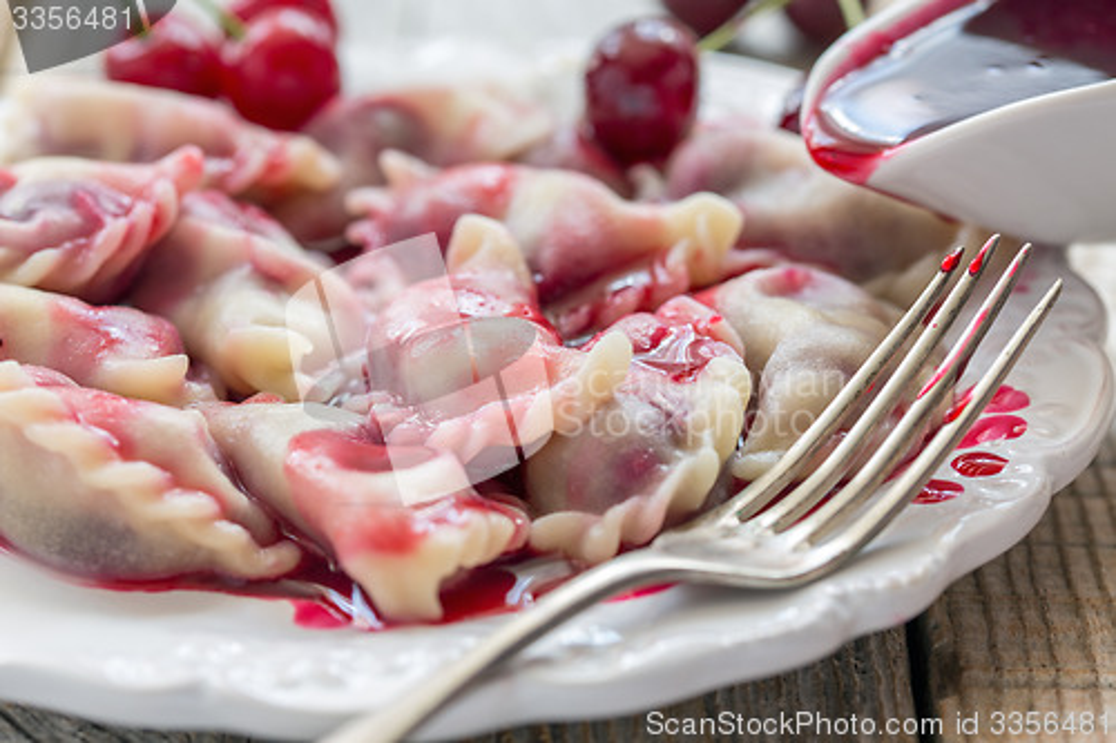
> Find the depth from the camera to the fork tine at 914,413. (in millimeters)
I'd estimate 248 mm.
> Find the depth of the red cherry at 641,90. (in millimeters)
I'd estimate 335 mm.
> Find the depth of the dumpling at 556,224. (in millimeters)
I'd estimate 300 mm.
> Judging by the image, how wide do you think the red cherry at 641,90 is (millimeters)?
I'd say 19 mm.
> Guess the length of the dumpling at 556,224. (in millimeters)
Around 57 mm, longest side.
